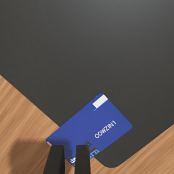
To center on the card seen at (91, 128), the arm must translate right.
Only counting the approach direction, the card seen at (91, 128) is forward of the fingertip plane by 2.4 inches.
